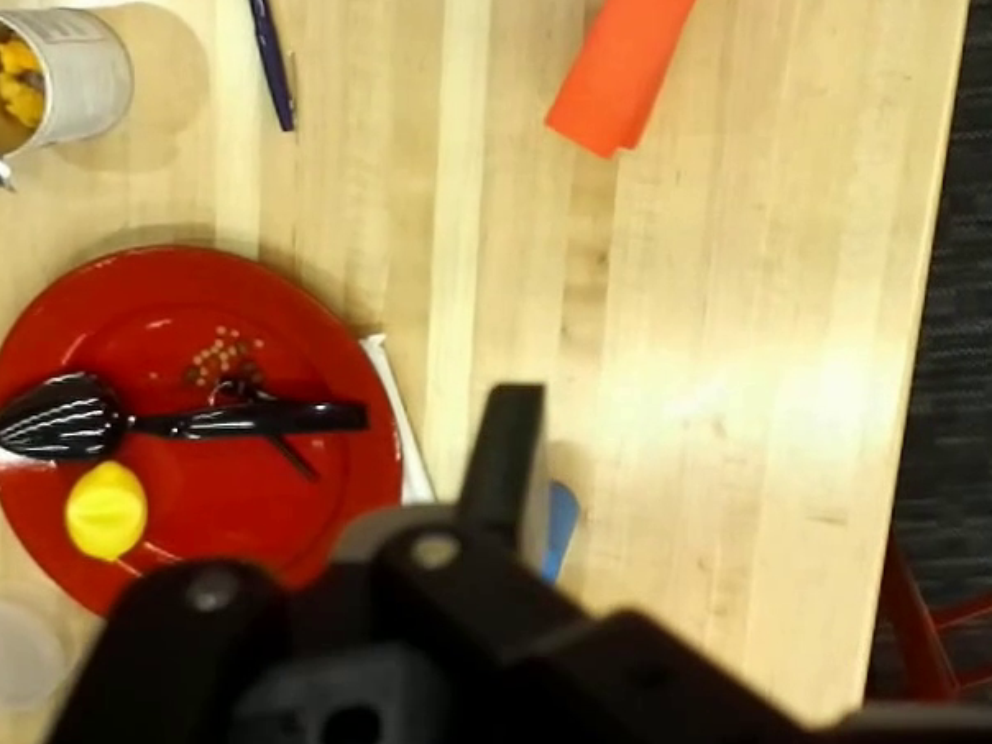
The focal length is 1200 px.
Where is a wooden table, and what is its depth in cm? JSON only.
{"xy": [743, 253], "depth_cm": 69.9}
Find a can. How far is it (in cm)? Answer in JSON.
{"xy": [79, 73], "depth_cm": 65.0}
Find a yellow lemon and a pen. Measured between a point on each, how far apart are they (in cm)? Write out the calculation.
Yellow lemon: pixel (104, 509), depth: about 71.8 cm
Pen: pixel (261, 10), depth: about 67.9 cm
Difference in the image plane: about 30.7 cm
Depth difference = 71.8 - 67.9 = 3.9 cm
Straight-line distance = sqrt(difference in the image plane^2 + depth difference^2) = sqrt(30.7^2 + 3.9^2) = 30.9 cm
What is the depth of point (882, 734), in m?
0.092
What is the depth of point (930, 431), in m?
1.778
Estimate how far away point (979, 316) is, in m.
1.726
